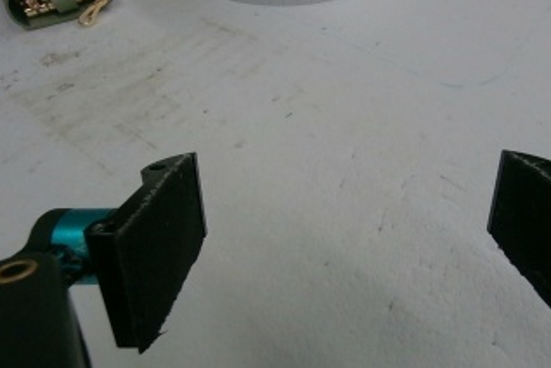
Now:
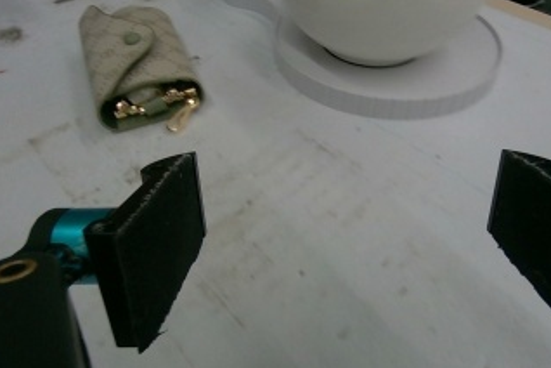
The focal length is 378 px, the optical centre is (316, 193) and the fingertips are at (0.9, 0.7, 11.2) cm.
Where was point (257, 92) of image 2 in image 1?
out of view
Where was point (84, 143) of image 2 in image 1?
out of view
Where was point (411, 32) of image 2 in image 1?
out of view
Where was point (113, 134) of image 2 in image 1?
[26, 31]
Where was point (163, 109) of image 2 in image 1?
[74, 7]
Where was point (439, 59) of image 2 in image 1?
out of view
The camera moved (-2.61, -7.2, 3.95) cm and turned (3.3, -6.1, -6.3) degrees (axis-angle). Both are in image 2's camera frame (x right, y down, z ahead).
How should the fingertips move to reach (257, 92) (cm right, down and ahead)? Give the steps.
In image 1: out of view, so can't triangulate
Estimated depth ≈ 25.2 cm
Right of the camera = (x − centre x) × depth / focal length = (257 − 316) × 25.2 / 378 = -3.9 cm
Down from the camera = (y − centre y) × depth / focal length = (92 − 193) × 25.2 / 378 = -6.7 cm
Offset = (right, down, depth) − fingertips = (-3.9, -6.7, 25.2) − (0.9, 0.7, 11.2) = (-4.8, -7.4, 14.0) cm
Is that point where the fingertips would close? no
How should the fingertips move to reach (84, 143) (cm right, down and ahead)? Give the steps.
In image 1: out of view, so can't triangulate
Estimated depth ≈ 21.8 cm
Right of the camera = (x − centre x) × depth / focal length = (84 − 316) × 21.8 / 378 = -13.4 cm
Down from the camera = (y − centre y) × depth / focal length = (143 − 193) × 21.8 / 378 = -2.9 cm
Offset = (right, down, depth) − fingertips = (-13.4, -2.9, 21.8) − (0.9, 0.7, 11.2) = (-14.3, -3.6, 10.6) cm
Is that point where the fingertips would close? no
